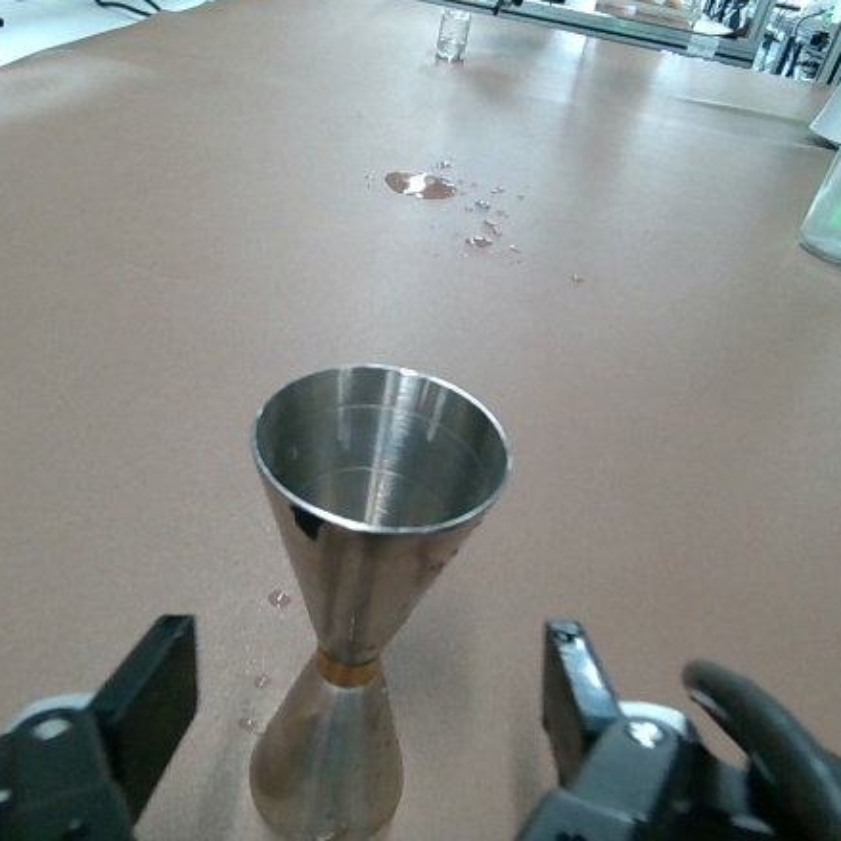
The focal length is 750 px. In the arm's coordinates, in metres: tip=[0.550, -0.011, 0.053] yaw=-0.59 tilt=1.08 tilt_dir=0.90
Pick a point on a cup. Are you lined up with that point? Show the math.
Cup: at (368, 571)
Spot straight below the gripper: (366, 685)
Error right in the image ~ -0.005 m
Error up in the image ~ -0.018 m, after correcting for the viewing angle (in raw pixels, the point is above the landing spot)
Image right, in the arm's axes = (cos(yaw), sin(yaw)) = (cos(-0.59), sin(-0.59)) = (0.831, -0.556)
Image up, in the arm's axes = (-sin(yaw), cos(yaw)) = (0.556, 0.831)
Move = error right * image right + error up * image up = -0.005 * (0.831, -0.556) + (-0.018) * (0.556, 0.831) = (-0.014, -0.012) m
Goal = tip + move = (0.550, -0.011) + (-0.014, -0.012) = (0.536, -0.023) m
Distance to move = sqrt((-0.014)**2 + (-0.012)**2) = 0.018 m
Lined up (within 0.02 m)? 0.018 < 0.02, so yes
